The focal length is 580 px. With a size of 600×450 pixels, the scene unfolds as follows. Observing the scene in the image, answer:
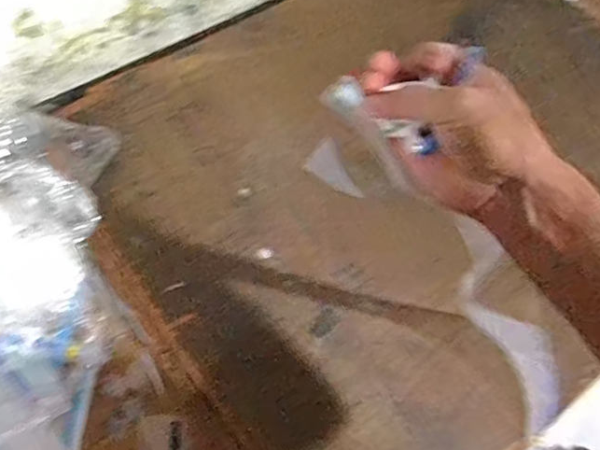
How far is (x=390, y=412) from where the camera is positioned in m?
0.625

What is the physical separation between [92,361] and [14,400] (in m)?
0.089

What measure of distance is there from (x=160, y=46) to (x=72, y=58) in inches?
5.65

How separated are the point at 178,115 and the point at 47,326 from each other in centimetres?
31.7

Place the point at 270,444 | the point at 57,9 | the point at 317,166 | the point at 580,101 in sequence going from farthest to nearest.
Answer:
the point at 580,101
the point at 317,166
the point at 57,9
the point at 270,444

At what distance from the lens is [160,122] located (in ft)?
2.405

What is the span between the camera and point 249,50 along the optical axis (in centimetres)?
80.8

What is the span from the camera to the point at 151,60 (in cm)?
79.3

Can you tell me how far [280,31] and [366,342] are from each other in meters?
0.443

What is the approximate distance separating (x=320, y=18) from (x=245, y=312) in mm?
440

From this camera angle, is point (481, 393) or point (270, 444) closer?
point (270, 444)

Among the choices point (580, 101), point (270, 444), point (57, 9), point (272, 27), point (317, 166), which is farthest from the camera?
point (580, 101)

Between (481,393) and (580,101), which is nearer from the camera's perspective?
(481,393)

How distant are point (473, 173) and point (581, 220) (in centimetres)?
6.6

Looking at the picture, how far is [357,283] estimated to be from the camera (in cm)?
68.0

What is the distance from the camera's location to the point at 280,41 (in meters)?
0.818

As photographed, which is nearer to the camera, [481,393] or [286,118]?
[481,393]

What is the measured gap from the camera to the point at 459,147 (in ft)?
1.305

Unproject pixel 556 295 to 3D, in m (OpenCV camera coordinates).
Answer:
(0.161, 0.047, 0.413)

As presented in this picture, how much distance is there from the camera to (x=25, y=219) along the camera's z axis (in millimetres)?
629

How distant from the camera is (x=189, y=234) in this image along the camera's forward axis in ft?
2.199

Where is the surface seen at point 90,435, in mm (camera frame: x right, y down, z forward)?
(-216, 218, 562)

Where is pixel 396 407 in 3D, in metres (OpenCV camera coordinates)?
(0.097, 0.191, 0.628)
